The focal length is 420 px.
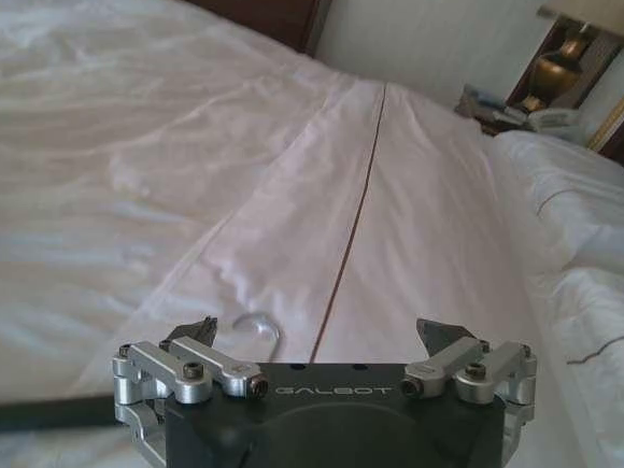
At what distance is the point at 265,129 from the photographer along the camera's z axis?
2.978ft

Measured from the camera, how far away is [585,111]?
2.092 metres

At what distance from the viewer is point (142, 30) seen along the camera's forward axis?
117.5 centimetres

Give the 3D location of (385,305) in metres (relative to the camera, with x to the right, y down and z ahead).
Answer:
(0.086, 0.083, 0.498)

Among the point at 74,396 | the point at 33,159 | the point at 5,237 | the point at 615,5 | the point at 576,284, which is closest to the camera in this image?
the point at 74,396

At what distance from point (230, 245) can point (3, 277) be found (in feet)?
0.823

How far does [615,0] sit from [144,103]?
1.936 metres

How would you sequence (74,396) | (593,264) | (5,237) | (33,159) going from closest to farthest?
(74,396)
(5,237)
(33,159)
(593,264)

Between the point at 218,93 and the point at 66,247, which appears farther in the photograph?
the point at 218,93

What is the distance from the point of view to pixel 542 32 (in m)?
3.063

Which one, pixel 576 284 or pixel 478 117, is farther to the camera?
pixel 478 117

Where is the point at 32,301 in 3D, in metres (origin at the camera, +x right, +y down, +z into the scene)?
(-0.291, 0.071, 0.427)

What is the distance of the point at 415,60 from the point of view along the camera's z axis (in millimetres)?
3341

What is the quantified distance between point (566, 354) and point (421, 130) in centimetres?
60.8

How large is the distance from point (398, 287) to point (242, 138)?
480 mm

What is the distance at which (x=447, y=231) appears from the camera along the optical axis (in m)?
0.667

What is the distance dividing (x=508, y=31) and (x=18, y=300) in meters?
3.564

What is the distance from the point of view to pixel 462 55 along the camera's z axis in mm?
3252

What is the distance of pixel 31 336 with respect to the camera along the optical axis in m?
0.399

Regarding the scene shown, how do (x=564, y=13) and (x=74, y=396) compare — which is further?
(x=564, y=13)

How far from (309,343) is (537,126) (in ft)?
5.878

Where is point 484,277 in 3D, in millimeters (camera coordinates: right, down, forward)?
(246, 61, 606)

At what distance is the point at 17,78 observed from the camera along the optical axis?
0.751m
